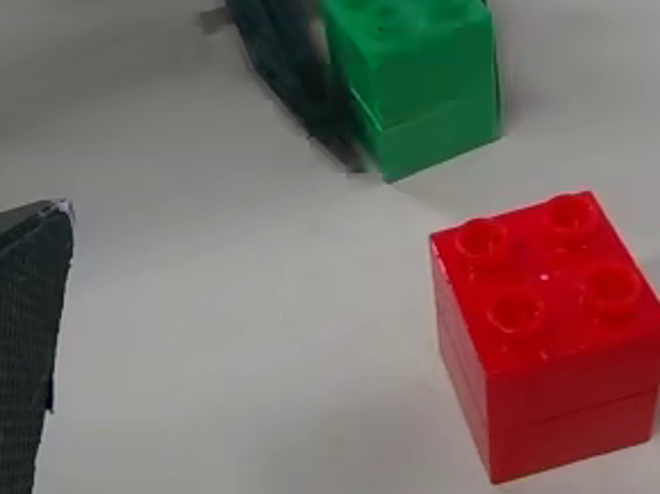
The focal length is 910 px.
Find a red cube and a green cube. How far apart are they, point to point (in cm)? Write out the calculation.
Red cube: at (554, 328), depth ≈ 13.6 cm
Green cube: at (413, 35), depth ≈ 19.4 cm
Offset in the image plane ≈ 5.2 cm
Depth offset = 19.4 − 13.6 = 5.8 cm
Distance = √(offset in the image plane² + depth offset²) = √(5.2² + 5.8²) = 7.8 cm
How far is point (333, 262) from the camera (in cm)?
19.9
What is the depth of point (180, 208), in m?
0.219
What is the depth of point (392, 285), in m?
0.192
